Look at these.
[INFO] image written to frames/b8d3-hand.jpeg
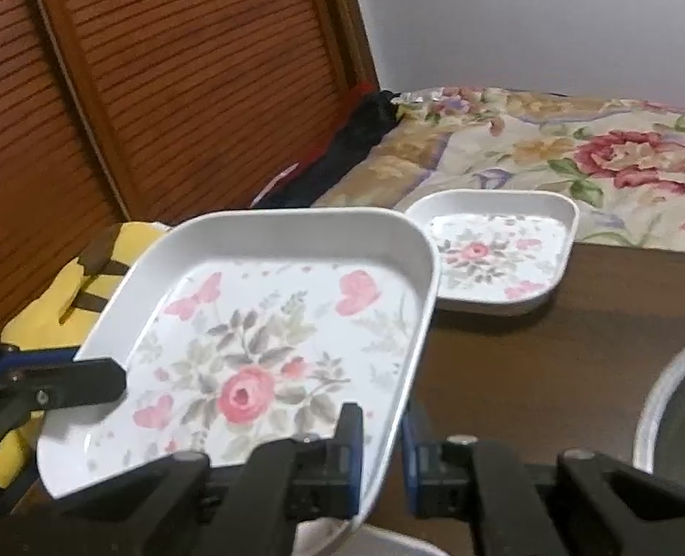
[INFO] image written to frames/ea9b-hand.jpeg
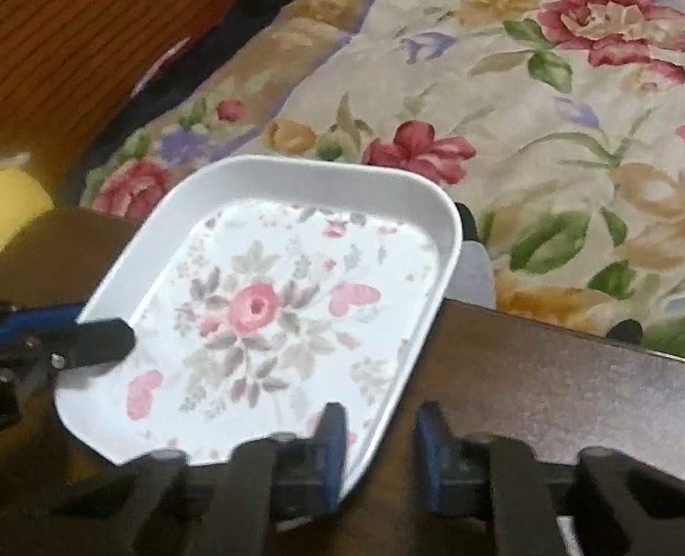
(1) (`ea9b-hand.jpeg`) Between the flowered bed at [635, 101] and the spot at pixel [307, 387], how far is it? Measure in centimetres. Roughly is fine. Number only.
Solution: 61
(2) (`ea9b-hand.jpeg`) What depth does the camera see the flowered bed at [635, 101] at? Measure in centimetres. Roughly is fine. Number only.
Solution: 58
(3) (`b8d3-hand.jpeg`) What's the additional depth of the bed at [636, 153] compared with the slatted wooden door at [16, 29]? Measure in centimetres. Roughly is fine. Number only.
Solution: 32
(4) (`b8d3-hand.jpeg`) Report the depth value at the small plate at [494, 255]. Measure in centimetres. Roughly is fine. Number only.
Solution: 39
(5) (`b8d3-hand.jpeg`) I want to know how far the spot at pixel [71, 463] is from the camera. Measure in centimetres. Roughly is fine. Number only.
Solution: 18
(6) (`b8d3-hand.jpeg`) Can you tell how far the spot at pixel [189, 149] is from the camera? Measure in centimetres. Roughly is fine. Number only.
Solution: 96
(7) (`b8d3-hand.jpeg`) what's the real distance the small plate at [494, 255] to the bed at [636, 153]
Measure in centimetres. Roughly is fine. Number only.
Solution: 80
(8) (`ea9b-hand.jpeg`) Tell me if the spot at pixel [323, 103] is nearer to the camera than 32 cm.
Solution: No
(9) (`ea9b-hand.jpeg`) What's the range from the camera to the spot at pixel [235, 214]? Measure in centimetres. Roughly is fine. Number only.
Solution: 25
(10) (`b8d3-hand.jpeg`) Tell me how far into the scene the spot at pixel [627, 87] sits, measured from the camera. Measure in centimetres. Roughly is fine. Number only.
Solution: 172
